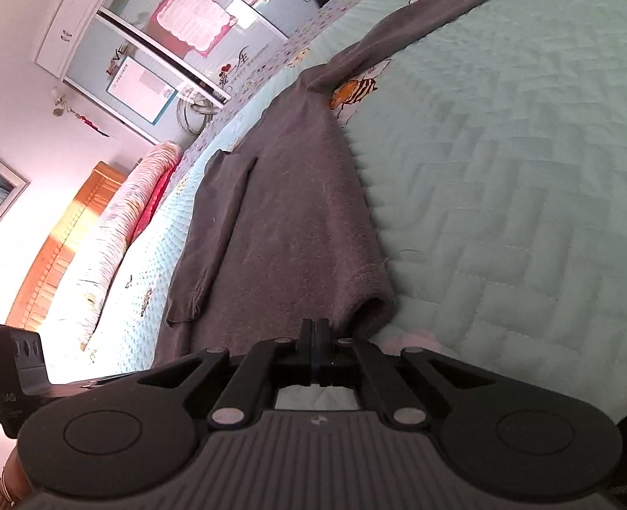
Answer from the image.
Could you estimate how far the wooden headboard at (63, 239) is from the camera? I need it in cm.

132.3

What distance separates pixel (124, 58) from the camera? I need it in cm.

188.9

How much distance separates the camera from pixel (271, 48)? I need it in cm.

203.7

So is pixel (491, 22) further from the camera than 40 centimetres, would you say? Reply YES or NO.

NO

